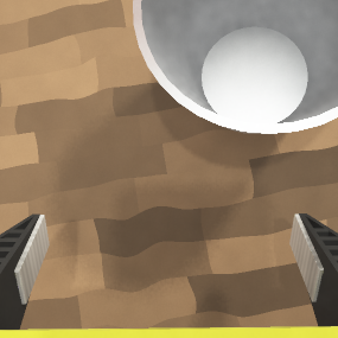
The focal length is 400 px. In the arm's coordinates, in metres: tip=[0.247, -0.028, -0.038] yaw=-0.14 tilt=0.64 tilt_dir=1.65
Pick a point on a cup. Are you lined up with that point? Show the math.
Cup: at (273, 5)
Going straight down, the gripper lands at: (187, 219)
Gap right in the picture ≈ 0.047 m
Gap up in the picture ≈ 0.108 m
Picture right, in the arm's axes = (cos(yaw), sin(yaw)) = (cos(-0.14), sin(-0.14)) = (0.990, -0.140)
Picture up, in the arm's axes = (-sin(yaw), cos(yaw)) = (0.140, 0.990)
Move = gap right × picture right + gap up × picture up = 0.047 × (0.990, -0.140) + 0.108 × (0.140, 0.990) = (0.062, 0.100) m
New position = tip + move = (0.247, -0.028) + (0.062, 0.100) = (0.309, 0.072) m
Distance to move = √(0.062² + 0.100²) = 0.118 m
Lined up (within 0.02 m)? 0.118 ≥ 0.02, so no
